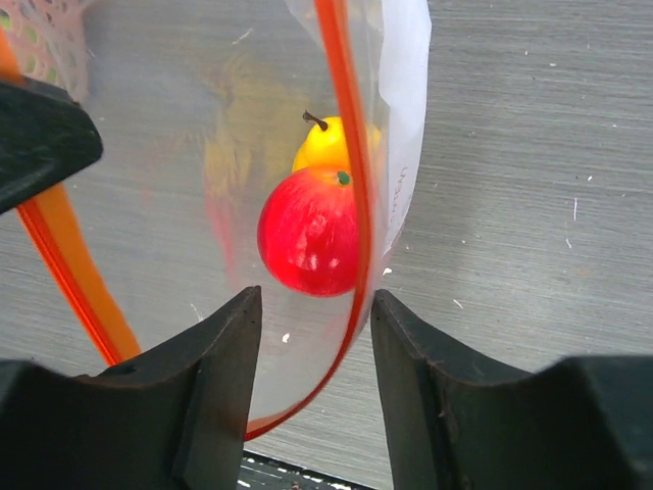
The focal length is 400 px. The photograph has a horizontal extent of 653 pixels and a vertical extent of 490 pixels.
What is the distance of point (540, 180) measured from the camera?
31.0 cm

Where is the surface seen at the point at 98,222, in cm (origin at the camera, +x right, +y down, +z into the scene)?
(-22.0, -2.7, 39.4)

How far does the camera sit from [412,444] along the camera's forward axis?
0.280 ft

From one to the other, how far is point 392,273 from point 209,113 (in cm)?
21.7

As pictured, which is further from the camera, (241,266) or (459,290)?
(241,266)

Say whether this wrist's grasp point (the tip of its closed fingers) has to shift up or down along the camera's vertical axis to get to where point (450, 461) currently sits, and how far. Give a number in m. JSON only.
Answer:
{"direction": "down", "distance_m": 0.018}

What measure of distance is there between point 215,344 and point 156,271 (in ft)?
1.053

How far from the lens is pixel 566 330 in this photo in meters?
0.311

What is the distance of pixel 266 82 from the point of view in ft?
1.151

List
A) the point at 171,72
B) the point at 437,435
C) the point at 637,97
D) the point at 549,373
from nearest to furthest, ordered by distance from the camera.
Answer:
the point at 549,373
the point at 437,435
the point at 637,97
the point at 171,72

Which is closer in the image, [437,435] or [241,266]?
[437,435]

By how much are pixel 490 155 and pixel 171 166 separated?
0.280 m

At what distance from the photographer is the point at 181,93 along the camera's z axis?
1.208ft

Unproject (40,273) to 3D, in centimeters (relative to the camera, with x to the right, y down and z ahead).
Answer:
(-29.2, 2.4, 41.2)

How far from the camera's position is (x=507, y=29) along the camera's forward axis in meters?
0.309

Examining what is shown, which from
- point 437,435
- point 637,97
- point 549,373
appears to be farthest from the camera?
point 637,97

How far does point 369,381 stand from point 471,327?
0.320 feet

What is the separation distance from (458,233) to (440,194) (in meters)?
0.035

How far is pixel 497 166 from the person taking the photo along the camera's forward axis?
1.035 ft

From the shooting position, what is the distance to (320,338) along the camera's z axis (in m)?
0.353

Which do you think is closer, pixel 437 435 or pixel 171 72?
pixel 437 435

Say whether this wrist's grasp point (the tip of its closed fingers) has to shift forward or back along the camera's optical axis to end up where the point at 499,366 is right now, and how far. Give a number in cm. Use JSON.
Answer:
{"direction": "back", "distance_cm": 7.3}

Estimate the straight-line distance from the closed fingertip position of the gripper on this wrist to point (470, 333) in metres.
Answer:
0.222

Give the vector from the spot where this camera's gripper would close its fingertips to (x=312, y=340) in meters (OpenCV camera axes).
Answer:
(-0.005, 0.062, 0.205)

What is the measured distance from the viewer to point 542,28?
0.304 metres

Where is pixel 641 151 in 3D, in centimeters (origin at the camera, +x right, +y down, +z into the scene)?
(23.8, -7.3, 29.4)

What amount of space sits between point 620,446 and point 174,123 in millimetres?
398
